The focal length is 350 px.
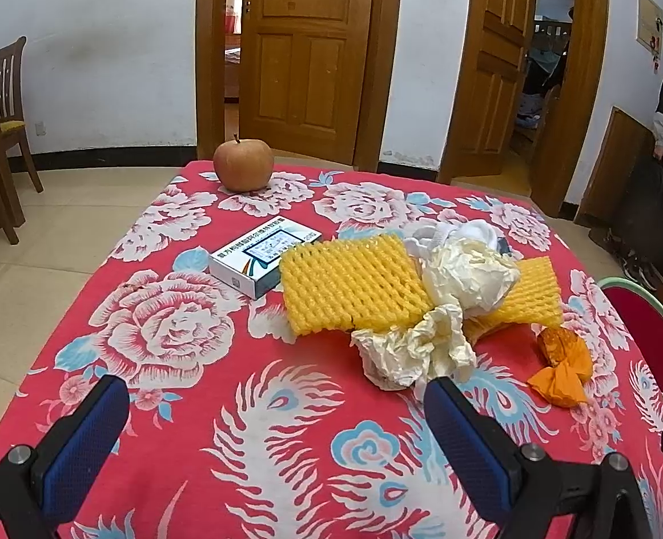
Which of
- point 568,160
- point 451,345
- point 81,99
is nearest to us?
point 451,345

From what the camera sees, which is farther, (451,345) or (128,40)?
(128,40)

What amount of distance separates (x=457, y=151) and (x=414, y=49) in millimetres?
630

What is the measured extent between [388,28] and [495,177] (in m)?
1.457

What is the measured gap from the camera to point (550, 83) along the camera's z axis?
2.660m

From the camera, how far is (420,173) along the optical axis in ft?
6.184

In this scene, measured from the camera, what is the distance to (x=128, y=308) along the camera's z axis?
0.738 ft

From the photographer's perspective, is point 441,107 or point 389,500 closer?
point 389,500

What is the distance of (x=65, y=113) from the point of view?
4.884ft

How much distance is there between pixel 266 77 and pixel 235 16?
77.6 cm

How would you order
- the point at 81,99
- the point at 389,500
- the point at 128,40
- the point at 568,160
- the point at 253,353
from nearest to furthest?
1. the point at 389,500
2. the point at 253,353
3. the point at 128,40
4. the point at 81,99
5. the point at 568,160

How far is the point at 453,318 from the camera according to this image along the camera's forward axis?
180 mm

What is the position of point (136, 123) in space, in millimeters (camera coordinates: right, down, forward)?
(-1054, -835, 1613)

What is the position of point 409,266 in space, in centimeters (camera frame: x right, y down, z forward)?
(4.6, -0.2, 20.6)

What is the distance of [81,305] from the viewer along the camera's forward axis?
0.715ft

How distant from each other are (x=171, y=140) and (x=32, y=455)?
199.2 centimetres

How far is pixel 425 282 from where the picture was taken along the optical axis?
19.9 centimetres

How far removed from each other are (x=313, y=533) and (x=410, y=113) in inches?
73.02

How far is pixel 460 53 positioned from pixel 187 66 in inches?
54.99

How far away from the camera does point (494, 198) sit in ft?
1.679

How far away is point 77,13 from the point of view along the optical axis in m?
1.137

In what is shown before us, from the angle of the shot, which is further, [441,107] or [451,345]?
[441,107]

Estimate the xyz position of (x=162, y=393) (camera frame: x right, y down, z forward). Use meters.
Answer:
(-0.096, 0.073, 0.177)
